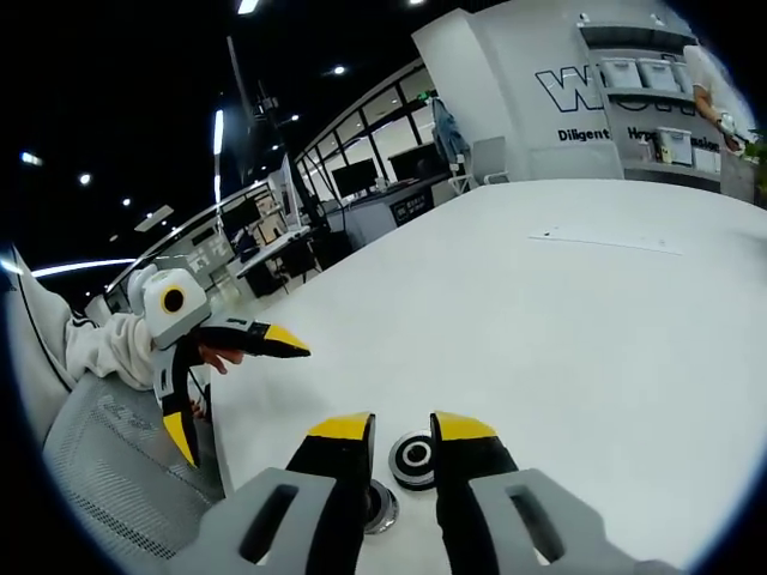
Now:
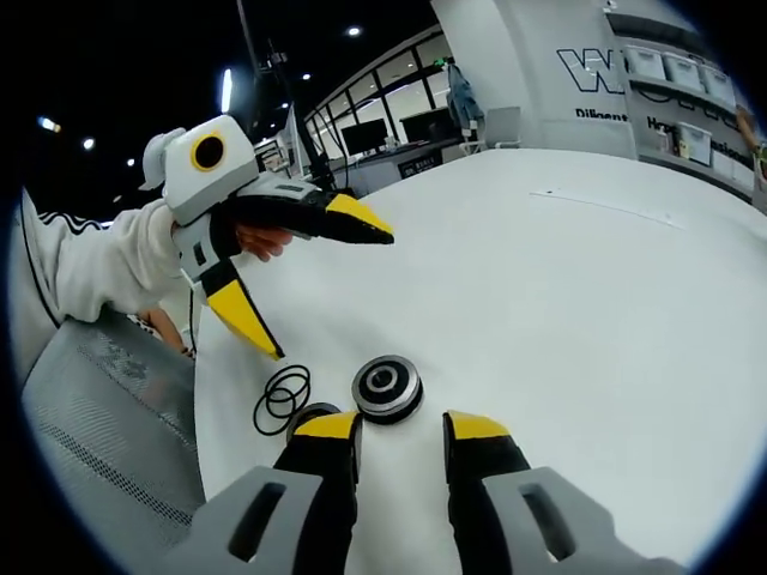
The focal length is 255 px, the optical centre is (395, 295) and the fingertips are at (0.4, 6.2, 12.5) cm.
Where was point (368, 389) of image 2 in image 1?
[404, 463]
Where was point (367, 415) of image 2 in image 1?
[403, 482]
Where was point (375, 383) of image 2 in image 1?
[410, 458]
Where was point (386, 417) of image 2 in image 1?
[421, 485]
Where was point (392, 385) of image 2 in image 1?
[426, 461]
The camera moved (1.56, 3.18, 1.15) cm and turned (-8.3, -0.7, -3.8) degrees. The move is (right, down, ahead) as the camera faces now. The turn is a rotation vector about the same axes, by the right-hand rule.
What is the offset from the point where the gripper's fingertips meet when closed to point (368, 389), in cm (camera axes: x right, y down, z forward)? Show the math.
Same point in image 1: (404, 463)
Lens distortion: large, but it has little effect on this depth
Without the rotation = (404, 463) rotated by (8.3, 0.7, 3.8) degrees = (397, 415)
Parallax in x = 397 - 368 = 29 px
Pixels from centre = 397 - 395 = 2 px
Depth = (focal length * move right - pixels from centre * move ahead) / parallax = (255 * 1.56 - 2 * 1.15) / 29 = (397.8 - 2.3) / 29 = 395.5 / 29 = 13.6 cm
Right of the camera: about -1.6 cm
Down from the camera: about 5.4 cm
From the fingertips = (right, down, depth) - fingertips = (-1.6, 5.4, 13.6) - (0.4, 6.2, 12.5) = (-2.0, -0.8, 1.1) cm
Is that point where the fingertips would close? maybe
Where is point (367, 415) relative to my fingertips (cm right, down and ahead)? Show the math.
Same point in image 1: (403, 482)
Lens distortion: large, but it has little effect on this depth
Without the rotation = (403, 482) rotated by (8.3, 0.7, 3.8) degrees = (395, 431)
Parallax in x = 395 - 367 = 28 px
Pixels from centre = 395 - 395 = 0 px
Depth = (focal length * move right - pixels from centre * move ahead) / parallax = (255 * 1.56 - 0 * 1.15) / 28 = (397.8 - 0) / 28 = 397.8 / 28 = 14.2 cm
Right of the camera: about -1.7 cm
Down from the camera: about 7.3 cm
From the fingertips = (right, down, depth) - fingertips = (-1.7, 7.3, 14.2) - (0.4, 6.2, 12.5) = (-2.1, 1.1, 1.7) cm
Is that point where the fingertips would close? no
